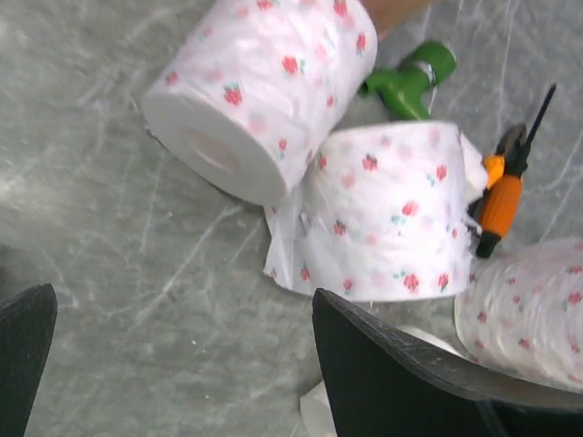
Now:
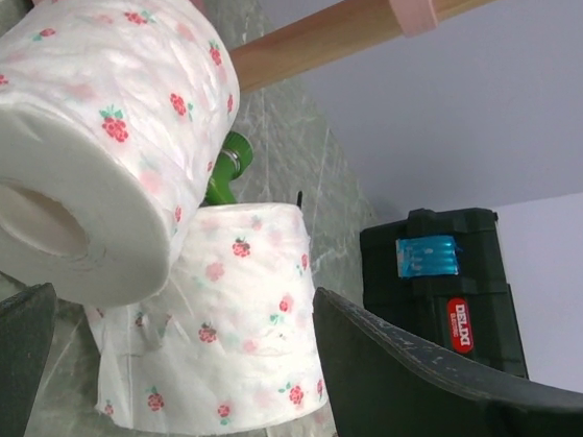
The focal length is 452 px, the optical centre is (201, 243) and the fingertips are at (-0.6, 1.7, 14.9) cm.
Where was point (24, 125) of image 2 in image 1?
[185, 102]
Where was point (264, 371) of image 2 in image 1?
[381, 260]
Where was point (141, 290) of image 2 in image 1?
[275, 195]
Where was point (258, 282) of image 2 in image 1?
[382, 190]
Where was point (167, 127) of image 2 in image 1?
[276, 85]
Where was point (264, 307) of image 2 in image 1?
[387, 210]
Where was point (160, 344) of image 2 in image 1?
[307, 233]
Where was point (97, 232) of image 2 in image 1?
[241, 158]
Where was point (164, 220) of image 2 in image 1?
[268, 151]
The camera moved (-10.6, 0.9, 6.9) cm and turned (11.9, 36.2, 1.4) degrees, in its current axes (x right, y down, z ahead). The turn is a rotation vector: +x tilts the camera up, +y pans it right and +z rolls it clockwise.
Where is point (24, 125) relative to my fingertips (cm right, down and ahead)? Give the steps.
Same point in image 1: (185, 102)
Lens distortion: small
Without the rotation = (185, 102) rotated by (-11.9, -36.2, -1.4) degrees = (-150, 184)
Parallax in x = -150 - 24 = -174 px
Pixels from centre = -150 - 201 = -351 px
Depth = (focal length * move right - pixels from centre * move ahead) / parallax = (452 * (-10.6) - (-351) * 6.9) / (-174) = (-4791.2 - (-2421.9)) / (-174) = -2369.3 / (-174) = 13.6 cm
Right of the camera = (x - centre x) * depth / focal length = (24 - 201) * 13.6 / 452 = -5.3 cm
Down from the camera = (y - centre y) * depth / focal length = (125 - 243) * 13.6 / 452 = -3.6 cm
Offset = (right, down, depth) - fingertips = (-5.3, -3.6, 13.6) - (-0.6, 1.7, 14.9) = (-4.7, -5.3, -1.3) cm
Would the fingertips close on that exact spot? no
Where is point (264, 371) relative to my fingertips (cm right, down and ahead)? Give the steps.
Same point in image 1: (381, 260)
Lens distortion: small
Without the rotation = (381, 260) rotated by (-11.9, -36.2, -1.4) degrees = (86, 356)
Parallax in x = 86 - 264 = -178 px
Pixels from centre = 86 - 201 = -115 px
Depth = (focal length * move right - pixels from centre * move ahead) / parallax = (452 * (-10.6) - (-115) * 6.9) / (-178) = (-4791.2 - (-793.5)) / (-178) = -3997.7 / (-178) = 22.5 cm
Right of the camera = (x - centre x) * depth / focal length = (264 - 201) * 22.5 / 452 = 3.1 cm
Down from the camera = (y - centre y) * depth / focal length = (371 - 243) * 22.5 / 452 = 6.4 cm
Offset = (right, down, depth) - fingertips = (3.1, 6.4, 22.5) - (-0.6, 1.7, 14.9) = (3.7, 4.7, 7.6) cm
Would the fingertips close on that exact spot? no
